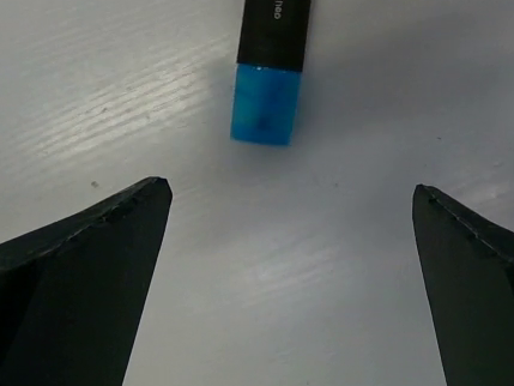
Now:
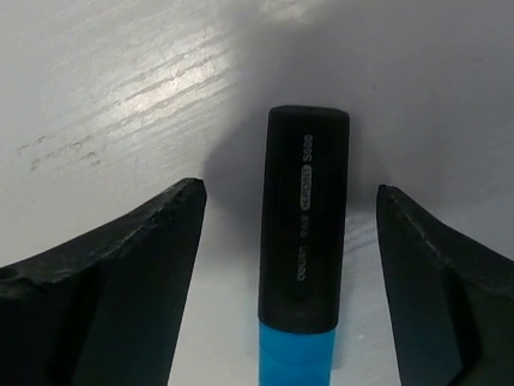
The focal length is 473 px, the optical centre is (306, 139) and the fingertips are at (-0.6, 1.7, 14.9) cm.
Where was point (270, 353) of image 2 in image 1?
[243, 93]
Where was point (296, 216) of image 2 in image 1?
out of view
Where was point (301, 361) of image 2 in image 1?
[269, 99]
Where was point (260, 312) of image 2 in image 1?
[239, 54]
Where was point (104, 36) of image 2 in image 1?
out of view
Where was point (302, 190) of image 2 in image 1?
out of view
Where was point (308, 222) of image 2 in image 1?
out of view
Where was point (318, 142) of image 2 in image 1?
out of view
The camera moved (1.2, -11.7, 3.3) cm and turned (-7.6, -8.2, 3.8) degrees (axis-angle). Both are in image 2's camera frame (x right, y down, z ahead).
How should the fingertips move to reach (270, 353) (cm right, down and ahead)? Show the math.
In image 1: (243, 93)
Lens distortion: small
Corrected for the turn = (243, 93) rotated by (7.6, 8.2, -3.8) degrees = (305, 31)
Disparity in y = 31 - 353 = -322 px
Pixels from centre = 31 - 139 = -108 px
Depth = (focal length * move down - pixels from centre * move ahead) / disparity = (473 * (-11.7) - (-108) * 3.3) / (-322) = (-5534.1 - (-356.4)) / (-322) = -5177.7 / (-322) = 16.1 cm
Right of the camera = (x - centre x) * depth / focal length = (270 - 306) * 16.1 / 473 = -1.2 cm
Down from the camera = (y - centre y) * depth / focal length = (353 - 139) * 16.1 / 473 = 7.3 cm
From the fingertips = (right, down, depth) - fingertips = (-1.2, 7.3, 16.1) - (-0.6, 1.7, 14.9) = (-0.6, 5.6, 1.2) cm
Between the fingers? no
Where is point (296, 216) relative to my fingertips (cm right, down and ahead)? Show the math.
In image 1: out of view, so can't triangulate
Depth by eye: about 14.2 cm
Right of the camera = (x - centre x) * depth / focal length = (296 - 306) * 14.2 / 473 = -0.3 cm
Down from the camera = (y - centre y) * depth / focal length = (216 - 139) * 14.2 / 473 = 2.3 cm
From the fingertips = (right, down, depth) - fingertips = (-0.3, 2.3, 14.2) - (-0.6, 1.7, 14.9) = (0.3, 0.6, -0.7) cm
Between the fingers? yes
